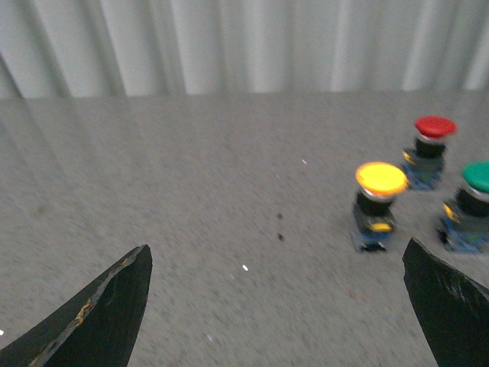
1. To reach the yellow button at (379, 177), which way would the green button at (476, 172) need to slide across the image, right or left?
left
2. Does the red-capped button at (432, 126) need moving right or left to be centred horizontally in the frame?
left
3. Is the width of the yellow button at (379, 177) over 0.05 m? Return a boolean.
false
